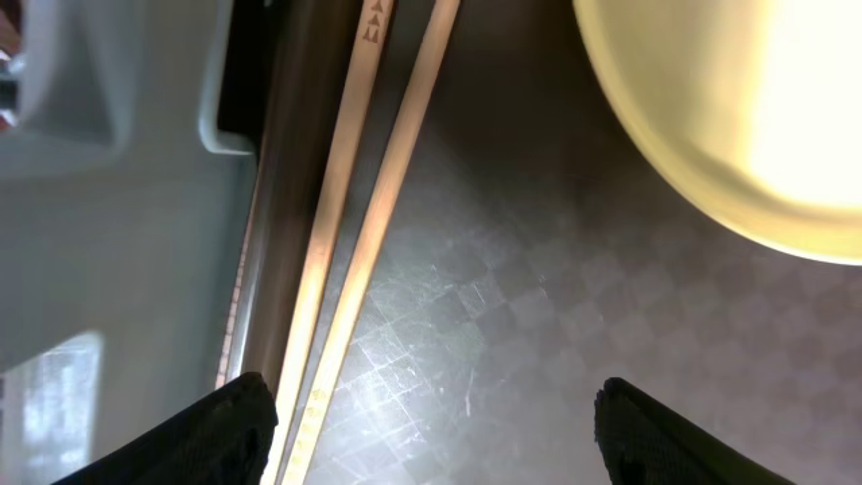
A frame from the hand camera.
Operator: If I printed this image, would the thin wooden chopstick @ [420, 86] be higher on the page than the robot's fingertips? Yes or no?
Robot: Yes.
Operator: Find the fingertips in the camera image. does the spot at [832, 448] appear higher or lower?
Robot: Lower.
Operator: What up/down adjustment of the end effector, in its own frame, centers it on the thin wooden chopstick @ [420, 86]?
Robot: 5.7 cm up.
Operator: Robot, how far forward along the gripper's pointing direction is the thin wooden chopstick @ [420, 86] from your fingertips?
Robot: 6.3 cm forward.
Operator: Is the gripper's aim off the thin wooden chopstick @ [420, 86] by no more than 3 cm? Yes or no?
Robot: No
